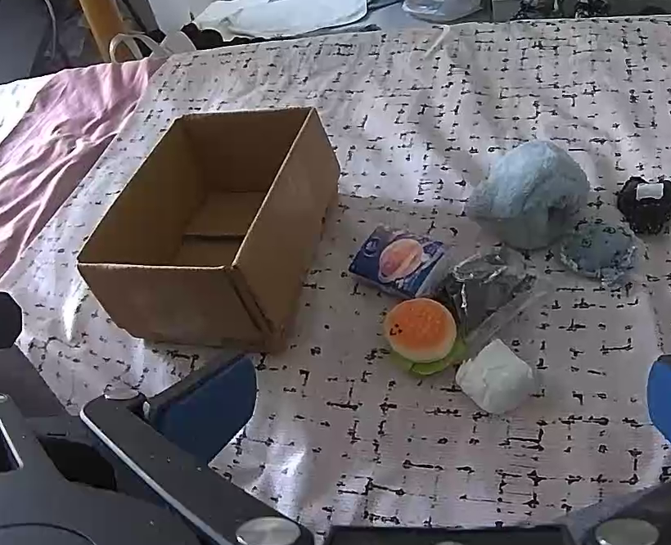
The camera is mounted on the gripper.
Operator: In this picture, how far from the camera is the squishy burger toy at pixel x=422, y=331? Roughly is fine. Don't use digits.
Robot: Forty-one centimetres.
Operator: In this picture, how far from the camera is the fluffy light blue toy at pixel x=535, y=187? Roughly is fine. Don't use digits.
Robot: Forty-three centimetres.
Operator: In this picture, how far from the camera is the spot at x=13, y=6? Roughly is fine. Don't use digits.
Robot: One hundred thirty-seven centimetres.
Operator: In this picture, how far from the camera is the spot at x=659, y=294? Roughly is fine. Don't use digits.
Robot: Forty-one centimetres.
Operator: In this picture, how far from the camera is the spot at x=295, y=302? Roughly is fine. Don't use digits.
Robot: Forty-eight centimetres.
